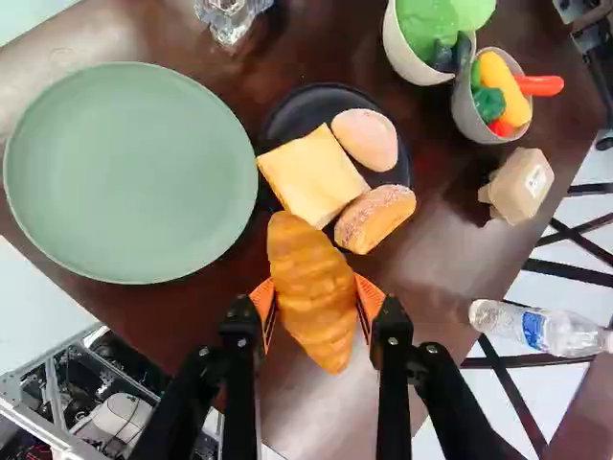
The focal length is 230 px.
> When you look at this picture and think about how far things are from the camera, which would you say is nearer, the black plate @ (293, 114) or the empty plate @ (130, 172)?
The nearer one is the empty plate.
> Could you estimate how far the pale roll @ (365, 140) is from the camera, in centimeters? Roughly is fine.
I'd estimate 32 cm.
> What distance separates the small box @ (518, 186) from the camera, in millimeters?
About 400 mm from the camera.
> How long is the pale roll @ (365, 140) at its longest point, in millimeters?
105 mm end to end.
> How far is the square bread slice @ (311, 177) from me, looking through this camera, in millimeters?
It's about 305 mm away.
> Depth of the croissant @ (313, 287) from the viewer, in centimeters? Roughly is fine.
It's 16 cm away.
